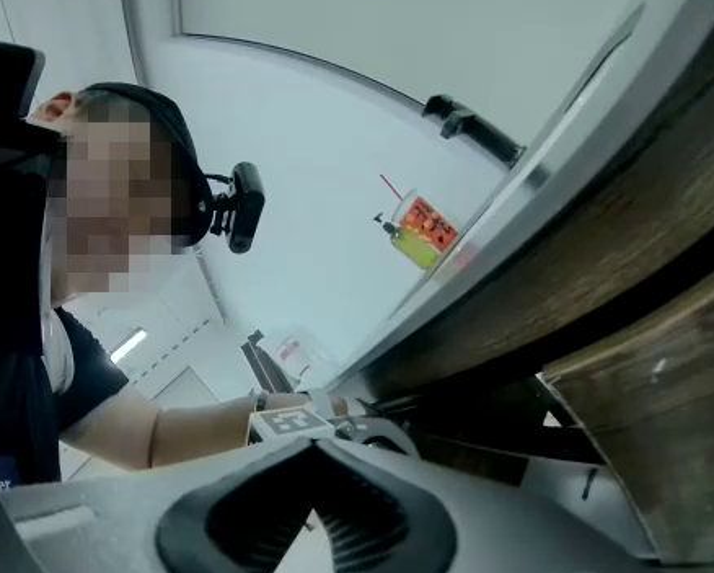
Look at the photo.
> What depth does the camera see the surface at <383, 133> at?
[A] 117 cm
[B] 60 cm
[B] 60 cm
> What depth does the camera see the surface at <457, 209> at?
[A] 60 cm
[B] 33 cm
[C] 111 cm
[A] 60 cm
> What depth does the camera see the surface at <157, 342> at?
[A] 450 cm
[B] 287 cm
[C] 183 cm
[B] 287 cm
